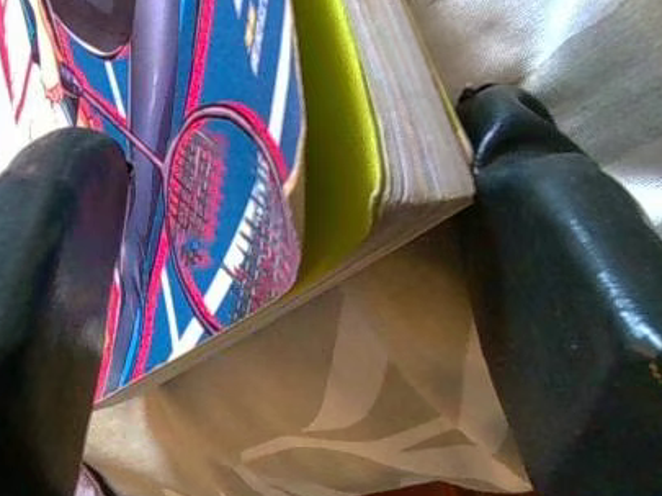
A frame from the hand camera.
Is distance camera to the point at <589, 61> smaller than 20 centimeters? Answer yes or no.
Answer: yes
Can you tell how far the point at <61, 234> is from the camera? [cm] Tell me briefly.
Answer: The point at <61, 234> lies at roughly 6.4 centimeters from the camera.
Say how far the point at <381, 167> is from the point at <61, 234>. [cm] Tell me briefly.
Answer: The distance separating the point at <381, 167> and the point at <61, 234> is roughly 3.4 centimeters.
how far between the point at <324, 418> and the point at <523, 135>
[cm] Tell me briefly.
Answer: As the crow flies, the point at <324, 418> to the point at <523, 135> is 7.9 centimeters.
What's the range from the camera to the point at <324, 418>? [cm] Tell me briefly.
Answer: The point at <324, 418> sits 13.6 centimeters from the camera.
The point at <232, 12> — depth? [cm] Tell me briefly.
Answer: The distance from the camera to the point at <232, 12> is 8.6 centimeters.
